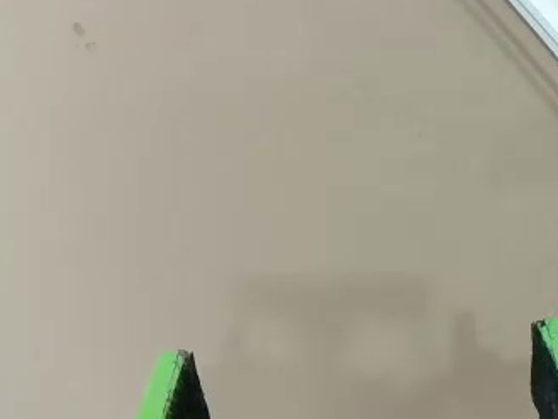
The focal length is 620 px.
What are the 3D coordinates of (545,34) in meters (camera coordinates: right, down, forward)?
(0.112, -0.074, 0.237)

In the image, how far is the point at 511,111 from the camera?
243 millimetres

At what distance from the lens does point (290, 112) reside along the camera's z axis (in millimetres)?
268

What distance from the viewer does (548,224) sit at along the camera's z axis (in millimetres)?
236

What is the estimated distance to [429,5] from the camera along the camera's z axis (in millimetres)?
255

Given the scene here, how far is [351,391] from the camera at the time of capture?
0.829ft

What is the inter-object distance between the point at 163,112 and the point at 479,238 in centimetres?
15.3

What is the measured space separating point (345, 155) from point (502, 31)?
8.8cm

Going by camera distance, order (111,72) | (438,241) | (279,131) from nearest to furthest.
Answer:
(438,241) → (279,131) → (111,72)

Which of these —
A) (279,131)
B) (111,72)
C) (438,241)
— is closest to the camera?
(438,241)

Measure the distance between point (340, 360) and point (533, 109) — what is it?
13.5 centimetres

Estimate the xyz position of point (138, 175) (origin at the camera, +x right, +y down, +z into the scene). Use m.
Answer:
(-0.067, -0.015, 0.285)

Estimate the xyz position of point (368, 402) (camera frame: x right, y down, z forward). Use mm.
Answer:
(36, 82, 250)

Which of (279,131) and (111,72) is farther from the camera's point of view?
(111,72)

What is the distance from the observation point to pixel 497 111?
244 mm

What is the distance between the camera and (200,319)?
272 mm

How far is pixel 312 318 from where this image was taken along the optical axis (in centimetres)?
25.9

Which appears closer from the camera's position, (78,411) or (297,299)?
(297,299)

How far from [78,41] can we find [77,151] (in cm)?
5.8

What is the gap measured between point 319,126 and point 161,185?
7.8 centimetres

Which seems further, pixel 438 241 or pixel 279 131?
pixel 279 131

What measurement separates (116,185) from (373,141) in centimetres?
12.3

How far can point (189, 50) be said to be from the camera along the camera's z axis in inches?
11.14
